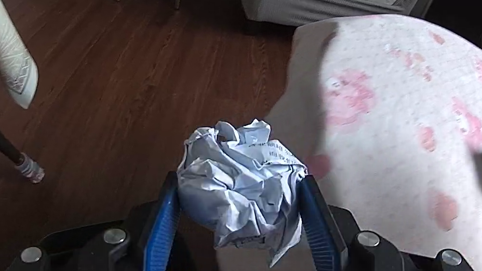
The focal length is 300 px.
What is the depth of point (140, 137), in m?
0.77
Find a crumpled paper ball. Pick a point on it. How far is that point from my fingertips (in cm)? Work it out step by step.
Where the fingertips would meet: pixel (239, 182), depth ≈ 13.1 cm
Crumpled paper ball: pixel (243, 181), depth ≈ 10.3 cm
Ahead = object depth - fingertip depth = 10.3 - 13.1 = -2.8 cm
Right of the fingertips ≈ 0.1 cm
Down from the fingertips ≈ -0.8 cm
Total distance = sqrt(ahead^2 + right^2 + down^2) = sqrt((-2.8)^2 + 0.1^2 + (-0.8)^2) = 2.9 cm
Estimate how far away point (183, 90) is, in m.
0.91
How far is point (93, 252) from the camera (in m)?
0.07
